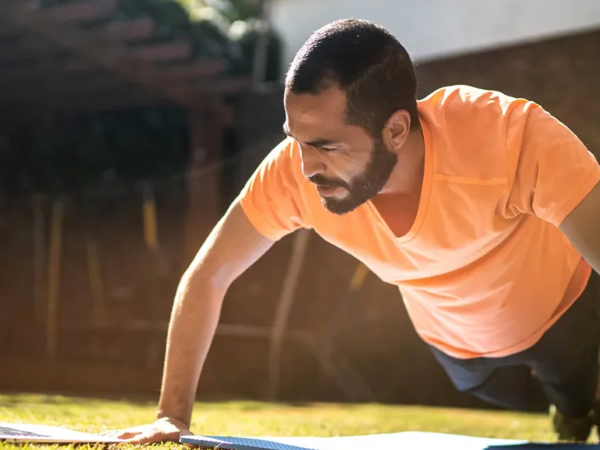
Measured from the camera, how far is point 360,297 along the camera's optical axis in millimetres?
6568

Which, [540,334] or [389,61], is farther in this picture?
[540,334]

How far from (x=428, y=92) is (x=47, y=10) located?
123 inches

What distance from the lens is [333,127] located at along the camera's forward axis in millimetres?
1659

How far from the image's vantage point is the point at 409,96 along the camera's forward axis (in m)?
1.75

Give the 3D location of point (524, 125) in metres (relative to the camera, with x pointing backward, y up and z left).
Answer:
(-1.59, 0.20, -0.46)

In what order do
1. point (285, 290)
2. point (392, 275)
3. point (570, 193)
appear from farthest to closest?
point (285, 290) → point (392, 275) → point (570, 193)

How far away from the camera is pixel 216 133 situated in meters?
7.08

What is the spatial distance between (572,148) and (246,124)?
5728 mm

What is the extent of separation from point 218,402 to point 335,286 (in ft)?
6.17

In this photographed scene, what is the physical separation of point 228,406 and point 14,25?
300cm

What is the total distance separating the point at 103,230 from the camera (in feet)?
21.5

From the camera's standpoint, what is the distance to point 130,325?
21.0 feet

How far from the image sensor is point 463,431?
9.68ft

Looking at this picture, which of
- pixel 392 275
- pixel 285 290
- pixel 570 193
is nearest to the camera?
pixel 570 193

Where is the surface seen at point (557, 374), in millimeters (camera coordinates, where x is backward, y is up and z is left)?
(-2249, -431, -742)

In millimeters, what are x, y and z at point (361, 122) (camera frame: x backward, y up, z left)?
(-1687, 223, -133)

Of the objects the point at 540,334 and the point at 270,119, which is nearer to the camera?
the point at 540,334

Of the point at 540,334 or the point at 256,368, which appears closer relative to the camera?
the point at 540,334

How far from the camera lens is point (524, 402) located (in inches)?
98.9

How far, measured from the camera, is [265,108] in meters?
7.02

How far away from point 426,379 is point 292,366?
3.62 feet

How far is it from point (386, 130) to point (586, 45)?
5.15 meters
